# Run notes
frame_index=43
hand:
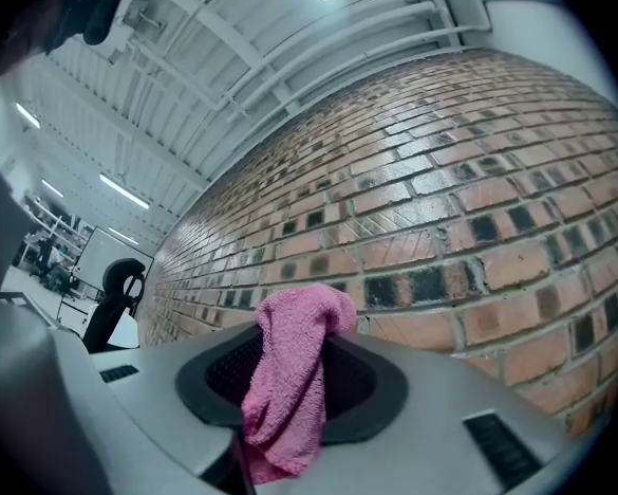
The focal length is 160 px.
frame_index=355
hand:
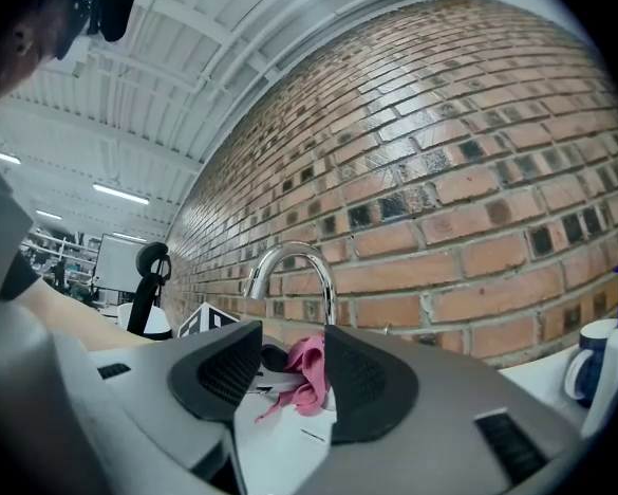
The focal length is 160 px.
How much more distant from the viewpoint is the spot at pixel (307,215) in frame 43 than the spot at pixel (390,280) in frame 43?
16.6 cm
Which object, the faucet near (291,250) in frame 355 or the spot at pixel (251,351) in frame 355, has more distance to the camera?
The faucet near (291,250) in frame 355
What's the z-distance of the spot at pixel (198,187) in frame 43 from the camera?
191.2 cm
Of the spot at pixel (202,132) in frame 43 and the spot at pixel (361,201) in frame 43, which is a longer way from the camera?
The spot at pixel (202,132) in frame 43
